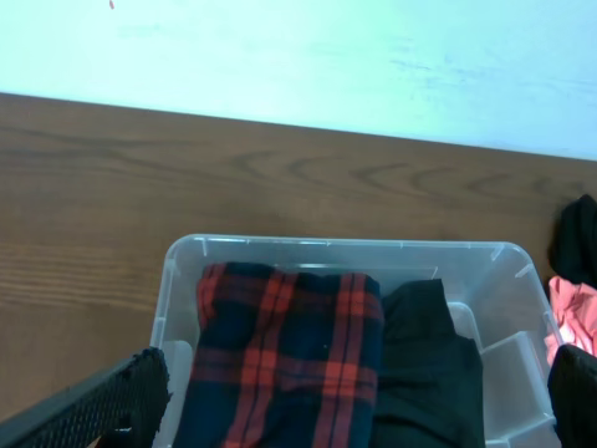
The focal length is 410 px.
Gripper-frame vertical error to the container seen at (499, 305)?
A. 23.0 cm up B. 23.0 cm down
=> B. 23.0 cm down
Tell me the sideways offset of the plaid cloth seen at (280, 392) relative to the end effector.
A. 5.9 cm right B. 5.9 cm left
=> B. 5.9 cm left
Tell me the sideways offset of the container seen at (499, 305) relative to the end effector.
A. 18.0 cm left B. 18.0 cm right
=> B. 18.0 cm right
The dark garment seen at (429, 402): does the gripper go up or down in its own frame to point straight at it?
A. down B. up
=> A. down
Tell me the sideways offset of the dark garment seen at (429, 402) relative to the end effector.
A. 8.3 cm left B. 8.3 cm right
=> B. 8.3 cm right
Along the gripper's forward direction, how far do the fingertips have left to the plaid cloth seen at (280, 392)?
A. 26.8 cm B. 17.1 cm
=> B. 17.1 cm
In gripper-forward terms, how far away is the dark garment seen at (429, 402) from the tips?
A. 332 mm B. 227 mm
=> B. 227 mm
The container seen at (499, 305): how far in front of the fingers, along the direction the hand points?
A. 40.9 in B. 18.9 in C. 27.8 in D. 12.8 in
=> D. 12.8 in
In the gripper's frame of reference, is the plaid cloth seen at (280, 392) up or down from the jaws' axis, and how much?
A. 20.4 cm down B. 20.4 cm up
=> A. 20.4 cm down
